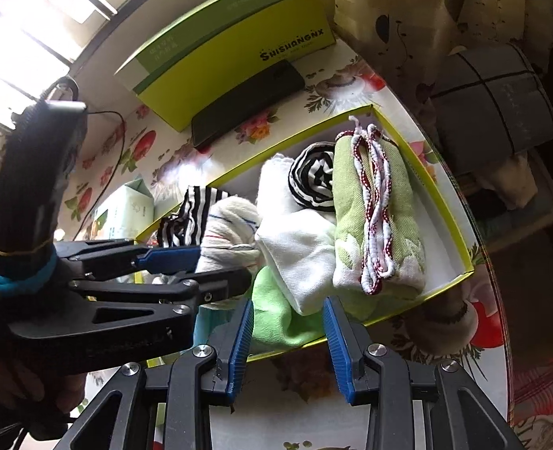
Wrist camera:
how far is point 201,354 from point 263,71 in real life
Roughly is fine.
Approx. 34 centimeters.
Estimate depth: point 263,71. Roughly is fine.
Approx. 29 centimeters.
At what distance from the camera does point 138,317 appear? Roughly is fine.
Approx. 8 centimeters.
